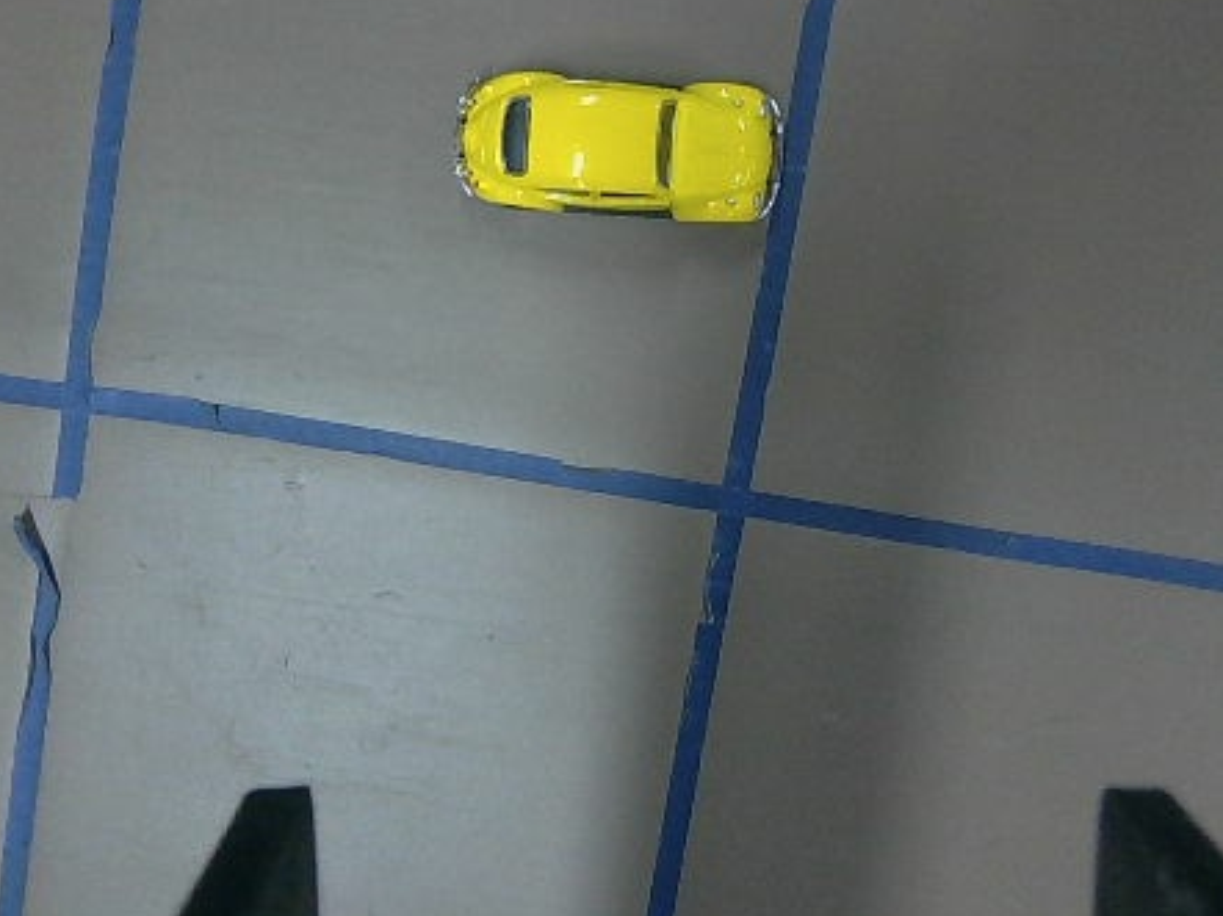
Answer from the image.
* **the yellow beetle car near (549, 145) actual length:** 11.0 cm
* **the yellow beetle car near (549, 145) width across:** 4.2 cm
